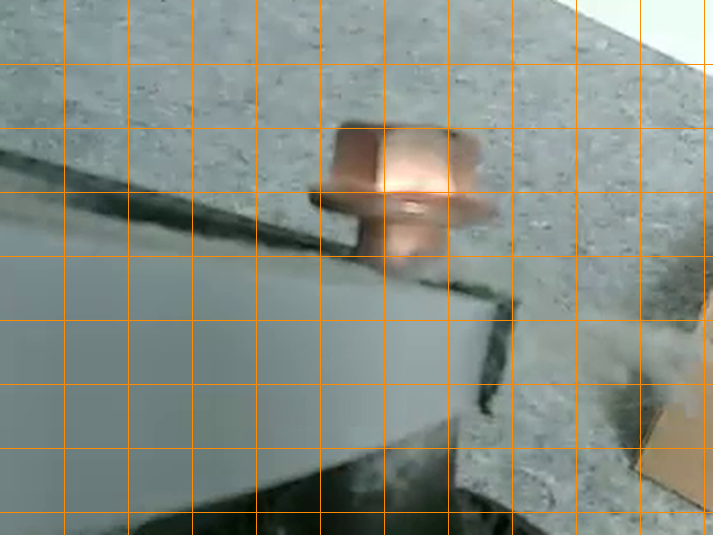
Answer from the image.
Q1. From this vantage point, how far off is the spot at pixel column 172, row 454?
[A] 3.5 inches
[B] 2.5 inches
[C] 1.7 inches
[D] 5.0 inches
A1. B

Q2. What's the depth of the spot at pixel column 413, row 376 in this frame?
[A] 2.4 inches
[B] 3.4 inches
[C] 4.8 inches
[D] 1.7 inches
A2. B

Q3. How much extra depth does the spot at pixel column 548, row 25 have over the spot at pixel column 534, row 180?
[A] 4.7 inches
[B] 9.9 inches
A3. A

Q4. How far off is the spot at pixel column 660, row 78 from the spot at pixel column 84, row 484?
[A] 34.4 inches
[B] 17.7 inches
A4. B

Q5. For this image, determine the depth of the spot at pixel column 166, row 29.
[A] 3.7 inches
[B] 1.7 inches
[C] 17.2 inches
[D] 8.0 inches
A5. C

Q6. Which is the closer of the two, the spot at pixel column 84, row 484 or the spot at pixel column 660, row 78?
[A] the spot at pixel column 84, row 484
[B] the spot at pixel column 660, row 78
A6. A

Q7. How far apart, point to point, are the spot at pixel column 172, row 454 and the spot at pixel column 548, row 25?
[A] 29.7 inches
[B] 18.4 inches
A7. B

